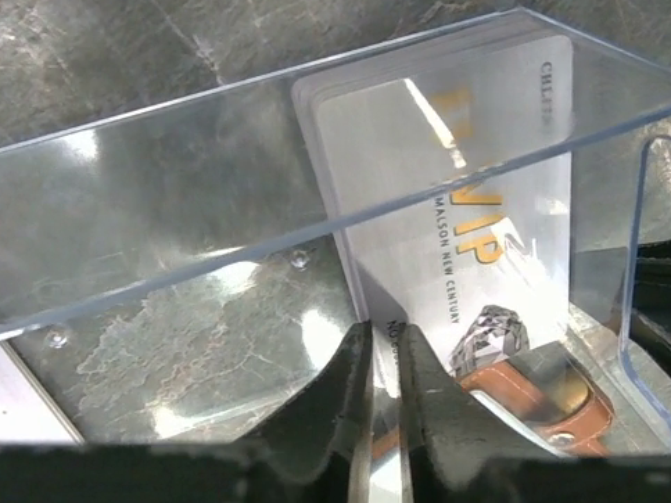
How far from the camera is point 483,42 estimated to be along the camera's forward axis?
12.6 cm

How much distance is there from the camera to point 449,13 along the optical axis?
0.423 feet

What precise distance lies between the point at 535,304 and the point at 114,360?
0.11 metres

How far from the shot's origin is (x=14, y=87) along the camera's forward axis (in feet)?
0.39

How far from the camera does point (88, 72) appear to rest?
121 millimetres

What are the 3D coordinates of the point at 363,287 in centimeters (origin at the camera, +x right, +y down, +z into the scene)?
(0.7, 0.8, 13.9)

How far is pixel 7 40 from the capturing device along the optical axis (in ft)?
0.38

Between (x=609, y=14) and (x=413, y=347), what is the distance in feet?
0.30

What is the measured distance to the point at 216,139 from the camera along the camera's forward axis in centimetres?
13.3

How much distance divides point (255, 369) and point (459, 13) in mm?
107

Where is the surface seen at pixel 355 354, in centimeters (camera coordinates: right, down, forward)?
(0.4, 2.0, 11.8)

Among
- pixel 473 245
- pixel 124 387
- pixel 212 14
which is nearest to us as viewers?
pixel 212 14

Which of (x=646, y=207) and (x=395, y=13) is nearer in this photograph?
(x=395, y=13)

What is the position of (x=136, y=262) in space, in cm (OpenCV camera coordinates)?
(-4.6, 0.3, 14.5)

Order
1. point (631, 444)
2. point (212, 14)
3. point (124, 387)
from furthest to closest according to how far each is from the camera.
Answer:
point (631, 444), point (124, 387), point (212, 14)

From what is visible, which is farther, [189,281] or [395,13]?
[189,281]

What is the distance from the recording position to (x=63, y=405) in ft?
0.54

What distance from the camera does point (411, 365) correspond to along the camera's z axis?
111 mm

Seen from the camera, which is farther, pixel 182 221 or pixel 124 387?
pixel 124 387

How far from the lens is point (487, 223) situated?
13.8 centimetres

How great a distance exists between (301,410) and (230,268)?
68 mm

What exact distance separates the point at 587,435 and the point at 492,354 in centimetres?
7.9

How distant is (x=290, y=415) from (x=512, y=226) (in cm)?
7.7
